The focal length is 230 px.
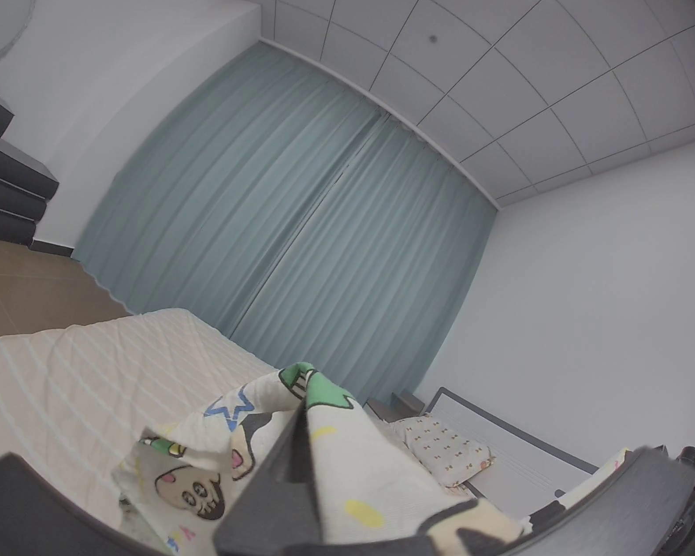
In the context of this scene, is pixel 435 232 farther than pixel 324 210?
Yes

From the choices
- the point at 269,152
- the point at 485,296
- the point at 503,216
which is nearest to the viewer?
the point at 269,152

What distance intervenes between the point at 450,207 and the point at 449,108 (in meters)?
0.948

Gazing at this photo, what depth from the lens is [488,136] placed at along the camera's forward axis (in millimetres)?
1716

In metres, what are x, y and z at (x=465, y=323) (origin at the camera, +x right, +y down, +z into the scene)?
(1.095, 0.419, 1.988)

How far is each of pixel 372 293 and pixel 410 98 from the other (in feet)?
6.136

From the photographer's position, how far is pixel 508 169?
74.36 inches

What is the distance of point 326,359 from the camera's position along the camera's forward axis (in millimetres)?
1786

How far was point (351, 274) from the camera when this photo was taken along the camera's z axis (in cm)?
186.4

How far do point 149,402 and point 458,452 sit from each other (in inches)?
60.30

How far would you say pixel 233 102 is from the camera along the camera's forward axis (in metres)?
1.594

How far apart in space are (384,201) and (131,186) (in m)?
2.225

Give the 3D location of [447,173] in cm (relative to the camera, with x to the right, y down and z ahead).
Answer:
(107.0, -109.4, 220.6)

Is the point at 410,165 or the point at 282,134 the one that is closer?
the point at 282,134

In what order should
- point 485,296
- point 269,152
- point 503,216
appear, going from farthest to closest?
1. point 503,216
2. point 485,296
3. point 269,152

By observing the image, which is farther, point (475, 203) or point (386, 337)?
point (475, 203)

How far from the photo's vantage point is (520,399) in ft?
3.744

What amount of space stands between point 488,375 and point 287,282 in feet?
5.441

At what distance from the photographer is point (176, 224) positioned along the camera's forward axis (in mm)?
1470

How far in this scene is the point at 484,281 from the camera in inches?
81.21

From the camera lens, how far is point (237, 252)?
1.608m

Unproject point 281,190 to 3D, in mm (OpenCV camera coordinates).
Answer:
(-524, -707, 1715)

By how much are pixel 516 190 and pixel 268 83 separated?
2.731 meters
